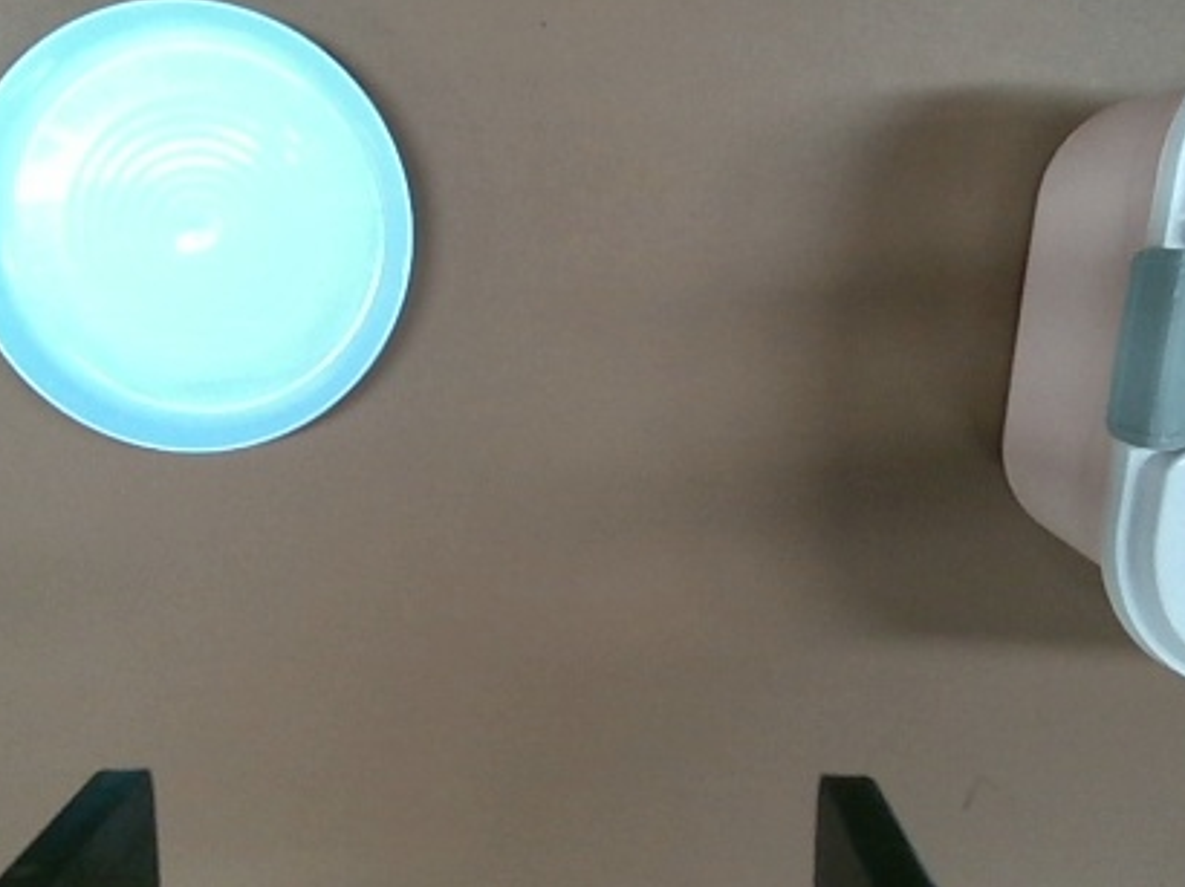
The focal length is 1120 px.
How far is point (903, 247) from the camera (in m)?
0.503
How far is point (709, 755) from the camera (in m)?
0.542
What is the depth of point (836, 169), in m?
0.494
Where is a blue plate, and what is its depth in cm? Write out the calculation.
Location: (183, 200)
Edges: (20, 60), (349, 389)
Size in pixels = sqrt((349 - 20)**2 + (389 - 60)**2) = 465 px
Physical size ~ 18.6 cm
Distance = focal length * physical size / size in pixels = 1120 * 18.6 / 465 = 44.8 cm
